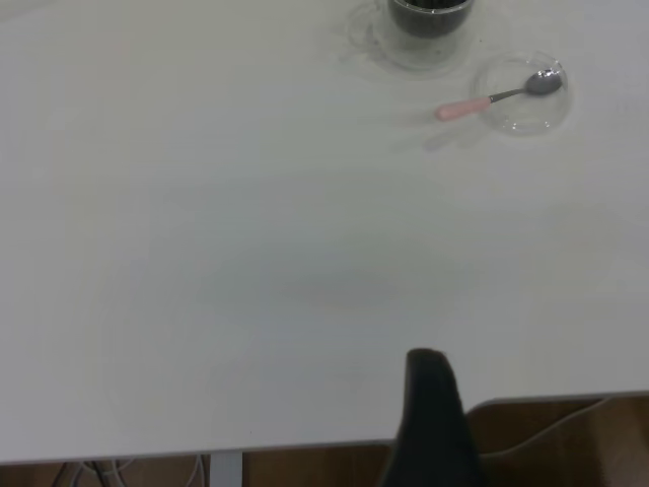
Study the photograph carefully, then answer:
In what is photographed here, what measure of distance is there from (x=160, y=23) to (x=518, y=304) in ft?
1.430

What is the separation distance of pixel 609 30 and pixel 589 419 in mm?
1015

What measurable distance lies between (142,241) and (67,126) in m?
0.144

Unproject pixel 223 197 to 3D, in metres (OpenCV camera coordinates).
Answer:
(-0.093, -0.046, 0.538)

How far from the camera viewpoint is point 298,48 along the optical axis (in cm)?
60.6

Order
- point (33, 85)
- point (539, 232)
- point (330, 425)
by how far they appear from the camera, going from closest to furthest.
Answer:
point (330, 425), point (539, 232), point (33, 85)

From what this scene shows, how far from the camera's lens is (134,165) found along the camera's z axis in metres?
0.553

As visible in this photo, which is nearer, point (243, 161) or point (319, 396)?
point (319, 396)

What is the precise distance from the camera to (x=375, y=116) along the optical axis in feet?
1.873

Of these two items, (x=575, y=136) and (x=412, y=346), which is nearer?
(x=412, y=346)

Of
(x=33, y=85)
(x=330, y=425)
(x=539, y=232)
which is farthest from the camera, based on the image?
(x=33, y=85)

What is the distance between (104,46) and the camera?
0.612 metres

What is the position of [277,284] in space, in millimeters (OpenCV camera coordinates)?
(-44, 27, 503)

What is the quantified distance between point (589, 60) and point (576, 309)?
0.833ft

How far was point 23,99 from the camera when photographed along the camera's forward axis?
23.08 inches

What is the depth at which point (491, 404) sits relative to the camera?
462 millimetres

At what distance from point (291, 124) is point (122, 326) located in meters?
0.231

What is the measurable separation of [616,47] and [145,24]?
457 millimetres

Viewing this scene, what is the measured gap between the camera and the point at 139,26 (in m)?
0.622

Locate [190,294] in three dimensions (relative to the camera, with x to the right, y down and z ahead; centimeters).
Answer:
(-11.4, 3.5, 50.1)

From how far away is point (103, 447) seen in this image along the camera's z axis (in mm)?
453

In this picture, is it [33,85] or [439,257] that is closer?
[439,257]

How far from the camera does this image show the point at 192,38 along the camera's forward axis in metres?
0.614
